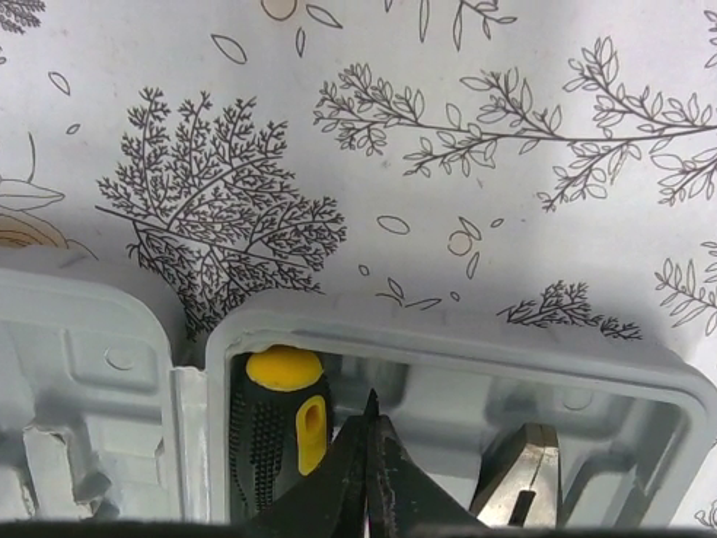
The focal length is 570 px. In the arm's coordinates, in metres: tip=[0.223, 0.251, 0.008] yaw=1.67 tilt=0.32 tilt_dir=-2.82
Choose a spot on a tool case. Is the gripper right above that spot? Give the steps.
Tool case: at (56, 401)
Going straight down, the gripper lands at: (372, 396)
Offset right in the picture ≈ -0.090 m
Offset up in the picture ≈ -0.002 m
Picture right, in the arm's axes = (cos(yaw), sin(yaw)) = (cos(1.67), sin(1.67)) = (-0.099, 0.995)
Picture up, in the arm's axes = (-sin(yaw), cos(yaw)) = (-0.995, -0.099)
Move = offset right × picture right + offset up × picture up = -0.090 × (-0.099, 0.995) + (-0.002) × (-0.995, -0.099) = (0.011, -0.089) m
New position = tip + move = (0.223, 0.251) + (0.011, -0.089) = (0.234, 0.162) m
Distance to move = √(0.011² + (-0.089)²) = 0.090 m
Lined up (within 0.02 m)? 0.090 ≥ 0.02, so no
